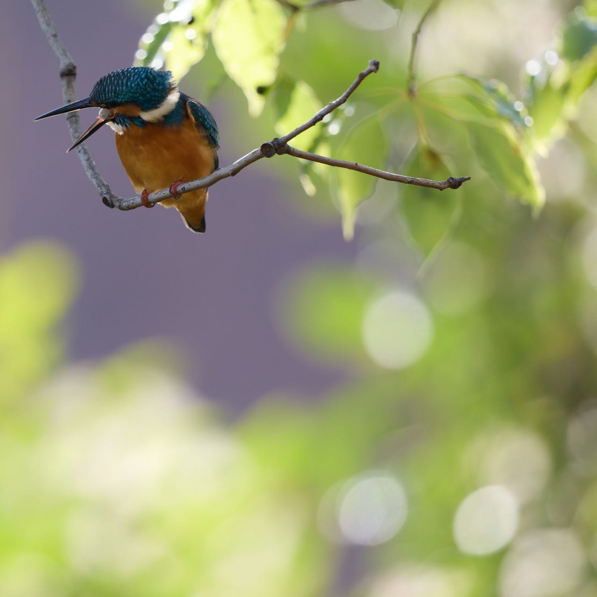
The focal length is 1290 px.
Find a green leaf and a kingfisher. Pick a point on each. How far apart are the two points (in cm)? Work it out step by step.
Green leaf: pixel (250, 44), depth ~ 57.6 cm
Kingfisher: pixel (154, 136), depth ~ 66.4 cm
Offset across the image ~ 5.1 cm
Depth offset = 66.4 - 57.6 = 8.8 cm
Distance = sqrt(offset across the image**2 + depth offset**2) = sqrt(5.1**2 + 8.8**2) = 10.2 cm
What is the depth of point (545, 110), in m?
0.590
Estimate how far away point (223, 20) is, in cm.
57.5
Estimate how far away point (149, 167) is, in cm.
67.8
